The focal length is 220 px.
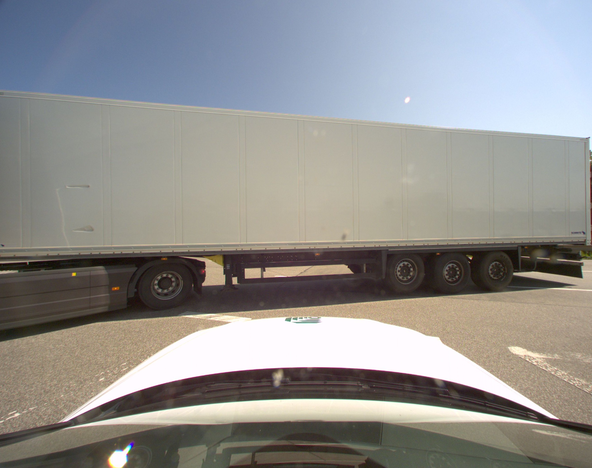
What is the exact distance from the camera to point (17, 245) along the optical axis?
3988 millimetres

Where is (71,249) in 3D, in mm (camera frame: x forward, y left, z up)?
(4106, 4236, -301)

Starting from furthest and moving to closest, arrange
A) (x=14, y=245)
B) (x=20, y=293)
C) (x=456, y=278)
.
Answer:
(x=456, y=278)
(x=14, y=245)
(x=20, y=293)

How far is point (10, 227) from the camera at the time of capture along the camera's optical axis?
3.95m

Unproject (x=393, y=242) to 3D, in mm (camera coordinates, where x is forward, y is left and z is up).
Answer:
(5131, -2170, -223)

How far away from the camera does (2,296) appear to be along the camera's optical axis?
341cm

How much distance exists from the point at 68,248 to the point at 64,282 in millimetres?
664

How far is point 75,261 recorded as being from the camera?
5601mm

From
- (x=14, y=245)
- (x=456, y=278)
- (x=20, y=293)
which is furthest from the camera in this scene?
(x=456, y=278)

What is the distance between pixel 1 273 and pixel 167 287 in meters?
2.32

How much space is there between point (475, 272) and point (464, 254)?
1.74ft

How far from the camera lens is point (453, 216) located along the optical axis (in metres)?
5.43

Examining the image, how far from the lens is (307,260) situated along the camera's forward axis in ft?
23.9

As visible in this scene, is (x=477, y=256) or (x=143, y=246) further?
(x=477, y=256)

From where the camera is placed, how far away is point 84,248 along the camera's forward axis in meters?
4.14

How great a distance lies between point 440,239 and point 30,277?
8.03 m

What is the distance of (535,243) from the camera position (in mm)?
5811

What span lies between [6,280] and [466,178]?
9298mm

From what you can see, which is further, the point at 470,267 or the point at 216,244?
the point at 470,267

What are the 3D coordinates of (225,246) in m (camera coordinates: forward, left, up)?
(4.53, 1.54, -0.28)

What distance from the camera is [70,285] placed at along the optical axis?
151 inches

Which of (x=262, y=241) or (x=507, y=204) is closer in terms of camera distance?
(x=262, y=241)

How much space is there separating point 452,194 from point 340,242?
3.10 m
